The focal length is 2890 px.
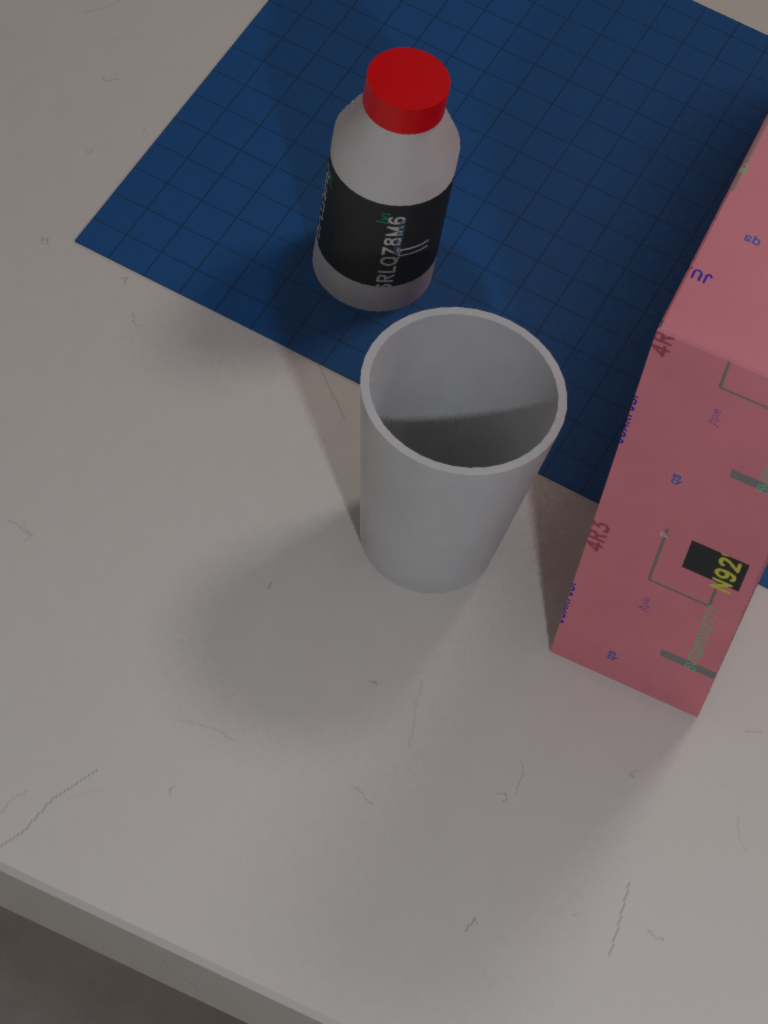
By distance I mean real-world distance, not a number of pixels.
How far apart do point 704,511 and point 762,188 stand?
0.104m

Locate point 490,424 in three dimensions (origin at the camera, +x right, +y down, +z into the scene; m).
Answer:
(0.038, -0.031, 1.024)

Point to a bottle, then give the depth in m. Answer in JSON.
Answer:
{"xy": [388, 184], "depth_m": 1.041}

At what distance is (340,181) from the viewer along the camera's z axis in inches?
41.50

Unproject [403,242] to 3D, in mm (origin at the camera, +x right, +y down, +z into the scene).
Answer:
(7, -99, 1068)

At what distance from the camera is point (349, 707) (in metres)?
1.001

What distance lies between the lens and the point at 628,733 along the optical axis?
3.312ft

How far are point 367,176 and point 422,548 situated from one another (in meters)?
0.140

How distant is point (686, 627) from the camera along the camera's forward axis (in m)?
0.979

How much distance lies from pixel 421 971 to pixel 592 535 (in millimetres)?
154

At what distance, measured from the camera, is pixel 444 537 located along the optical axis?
39.11 inches

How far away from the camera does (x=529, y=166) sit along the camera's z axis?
1.152 m

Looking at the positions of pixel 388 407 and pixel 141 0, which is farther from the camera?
pixel 141 0

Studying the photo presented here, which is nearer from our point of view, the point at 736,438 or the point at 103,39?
the point at 736,438

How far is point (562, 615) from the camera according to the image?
1.004 m

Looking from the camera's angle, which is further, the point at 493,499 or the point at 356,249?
the point at 356,249

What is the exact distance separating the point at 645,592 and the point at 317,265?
8.25 inches

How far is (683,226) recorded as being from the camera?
114.4 centimetres
